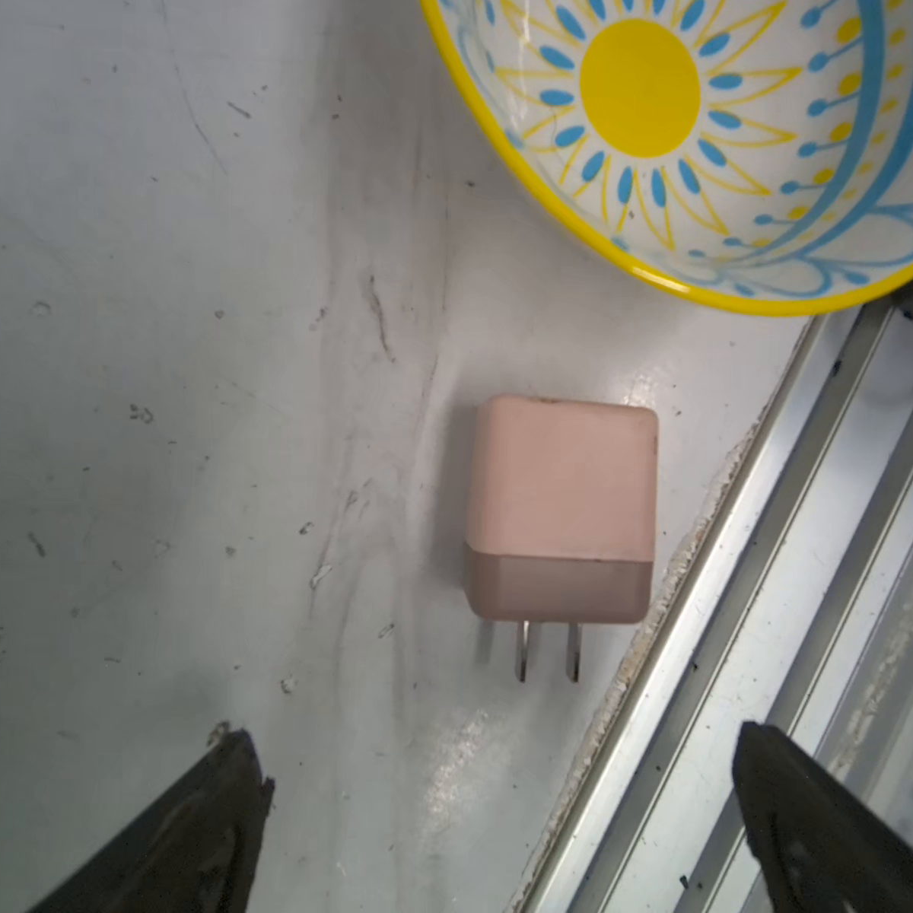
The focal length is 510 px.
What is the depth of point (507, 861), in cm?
13.5
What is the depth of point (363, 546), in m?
0.125
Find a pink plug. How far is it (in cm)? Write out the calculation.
Pixel: (563, 505)
Endpoints: (466, 534), (655, 549)
Size in pixels = sqrt((655 - 466)**2 + (549 - 534)**2) = 190 px
True size ~ 4.0 cm
Depth = focal length * true size / size in pixels = 510 * 4.0 / 190 = 10.7 cm
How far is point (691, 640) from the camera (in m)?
0.142
